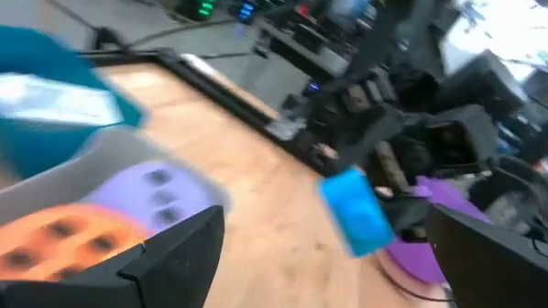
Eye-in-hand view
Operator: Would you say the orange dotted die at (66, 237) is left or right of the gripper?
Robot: left
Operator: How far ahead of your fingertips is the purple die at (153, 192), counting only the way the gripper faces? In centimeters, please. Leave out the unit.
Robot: 11.8
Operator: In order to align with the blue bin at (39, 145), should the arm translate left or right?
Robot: left
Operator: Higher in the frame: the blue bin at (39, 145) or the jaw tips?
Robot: the blue bin at (39, 145)
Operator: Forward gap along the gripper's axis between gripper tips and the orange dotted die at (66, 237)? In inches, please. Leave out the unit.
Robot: 1.9
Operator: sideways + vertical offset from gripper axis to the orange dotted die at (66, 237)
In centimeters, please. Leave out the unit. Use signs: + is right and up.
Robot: [-14.4, -4.5]
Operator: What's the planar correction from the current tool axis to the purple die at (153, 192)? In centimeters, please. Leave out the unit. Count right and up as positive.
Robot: [-12.5, -4.8]
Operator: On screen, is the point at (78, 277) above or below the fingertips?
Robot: below
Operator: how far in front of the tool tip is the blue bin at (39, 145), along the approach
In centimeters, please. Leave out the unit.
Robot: 14.5
